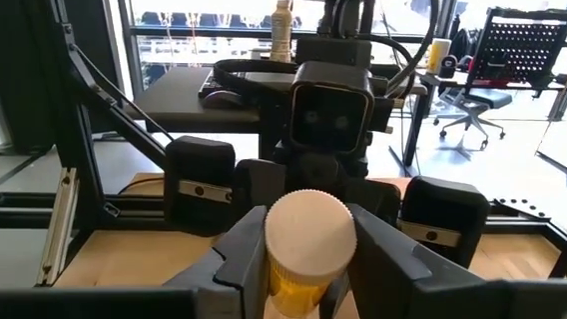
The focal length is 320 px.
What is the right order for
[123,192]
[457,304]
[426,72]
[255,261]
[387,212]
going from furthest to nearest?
[426,72] → [123,192] → [387,212] → [255,261] → [457,304]

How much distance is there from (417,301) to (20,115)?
11.124 ft

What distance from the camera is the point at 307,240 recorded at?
8.5 centimetres

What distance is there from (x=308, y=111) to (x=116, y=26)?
11.759 ft

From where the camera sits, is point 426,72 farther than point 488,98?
No

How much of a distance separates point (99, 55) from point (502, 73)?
320.7 cm

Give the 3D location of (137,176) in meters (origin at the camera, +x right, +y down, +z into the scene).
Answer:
(-0.291, 0.034, 0.633)

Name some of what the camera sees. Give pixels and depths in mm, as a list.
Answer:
- white cap [283,245]: 84 mm

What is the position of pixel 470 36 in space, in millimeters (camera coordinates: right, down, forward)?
(1353, -889, 2360)

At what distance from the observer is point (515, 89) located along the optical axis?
2.008m

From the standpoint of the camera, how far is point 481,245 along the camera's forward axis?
500mm

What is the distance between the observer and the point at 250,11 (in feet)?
10.640

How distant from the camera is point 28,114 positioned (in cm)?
260.1

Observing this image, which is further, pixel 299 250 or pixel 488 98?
pixel 488 98

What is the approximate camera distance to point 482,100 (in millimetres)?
3057

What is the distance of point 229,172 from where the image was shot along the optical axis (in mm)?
195

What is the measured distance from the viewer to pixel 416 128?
2474mm

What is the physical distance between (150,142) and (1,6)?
111.92 inches
